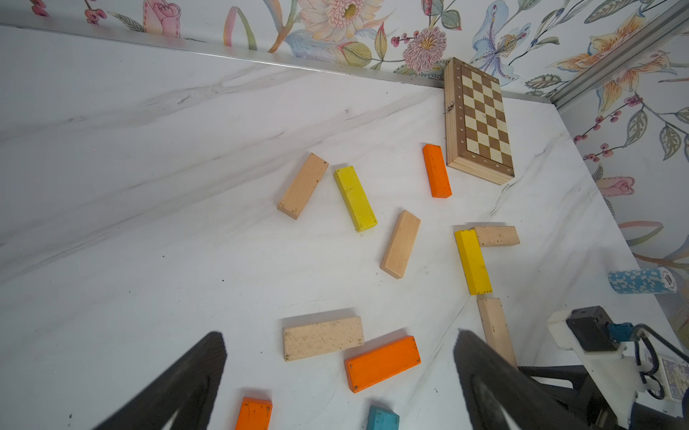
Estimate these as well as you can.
Which one is farther, camera-wise: the point at (399, 121) or the yellow stem block at pixel (472, 262)?
Answer:
The point at (399, 121).
How far is the beige top bar at pixel (496, 236) from me, looking through this camera? A rough figure will do.
Answer:
Roughly 389 millimetres.
Is the gap between the camera and the point at (287, 15) smaller than 700 millimetres?
Answer:
Yes.
Which is closest to the camera between the point at (434, 389) and the point at (133, 401)?
Answer:
The point at (133, 401).
Work out how far the point at (417, 158) is from the camera's viewpoint. A rough figure will do.
Answer:
Roughly 416 millimetres.
How far off is the beige top bar at pixel (496, 236) from the yellow stem block at pixel (472, 262)? A rough figure will do.
Answer:
Roughly 72 millimetres.
